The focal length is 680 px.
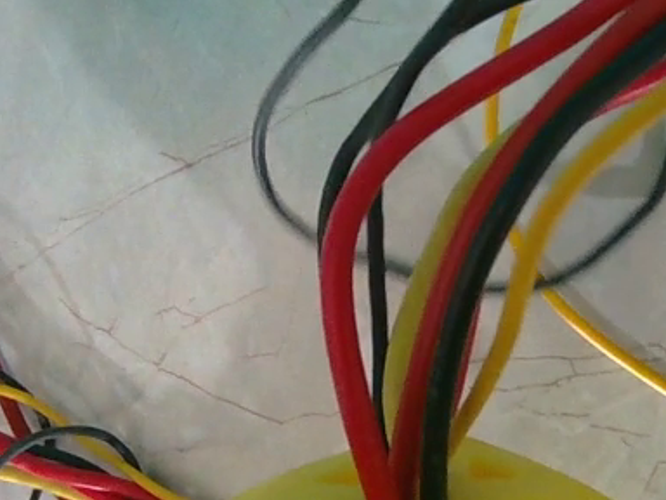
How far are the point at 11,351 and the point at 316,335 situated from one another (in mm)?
83

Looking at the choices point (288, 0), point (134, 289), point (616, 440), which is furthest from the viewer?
point (134, 289)

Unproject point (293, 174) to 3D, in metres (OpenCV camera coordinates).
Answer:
(-0.007, -0.013, 0.120)

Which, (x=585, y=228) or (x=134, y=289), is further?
(x=134, y=289)

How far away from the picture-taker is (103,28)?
144mm

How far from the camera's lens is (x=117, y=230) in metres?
0.14

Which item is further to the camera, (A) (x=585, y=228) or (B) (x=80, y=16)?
(B) (x=80, y=16)

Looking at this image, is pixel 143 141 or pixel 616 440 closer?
pixel 616 440

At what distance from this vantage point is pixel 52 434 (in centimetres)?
14.3

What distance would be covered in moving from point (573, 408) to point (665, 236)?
0.091 feet

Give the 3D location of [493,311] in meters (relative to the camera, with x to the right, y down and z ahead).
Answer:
(0.024, 0.009, 0.101)

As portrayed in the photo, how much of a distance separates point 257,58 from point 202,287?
0.04 meters

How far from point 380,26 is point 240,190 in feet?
0.13

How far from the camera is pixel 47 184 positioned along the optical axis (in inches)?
6.06

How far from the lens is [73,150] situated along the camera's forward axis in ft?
0.49

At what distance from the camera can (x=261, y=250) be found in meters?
0.12

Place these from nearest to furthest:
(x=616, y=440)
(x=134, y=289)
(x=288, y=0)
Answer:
1. (x=616, y=440)
2. (x=288, y=0)
3. (x=134, y=289)

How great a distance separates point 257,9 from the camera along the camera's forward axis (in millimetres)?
122

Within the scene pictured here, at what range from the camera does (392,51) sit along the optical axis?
0.355 feet

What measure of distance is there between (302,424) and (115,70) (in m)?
0.08

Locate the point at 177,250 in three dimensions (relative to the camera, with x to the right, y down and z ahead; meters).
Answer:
(-0.029, 0.000, 0.134)

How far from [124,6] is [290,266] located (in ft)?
0.22

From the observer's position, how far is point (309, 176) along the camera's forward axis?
0.386 feet
